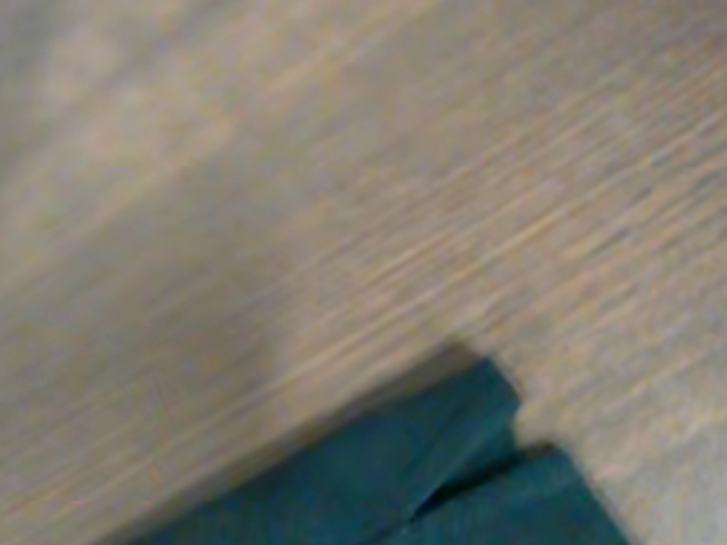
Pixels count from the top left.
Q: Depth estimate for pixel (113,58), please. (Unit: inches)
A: Roughly 10.8 inches
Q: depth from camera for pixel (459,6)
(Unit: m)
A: Roughly 0.254 meters
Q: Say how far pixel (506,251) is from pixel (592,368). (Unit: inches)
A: Roughly 1.5 inches
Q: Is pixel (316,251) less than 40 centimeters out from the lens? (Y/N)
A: Y
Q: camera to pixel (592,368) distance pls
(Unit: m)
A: Roughly 0.222 meters
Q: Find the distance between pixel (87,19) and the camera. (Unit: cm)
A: Roughly 27.9 centimeters
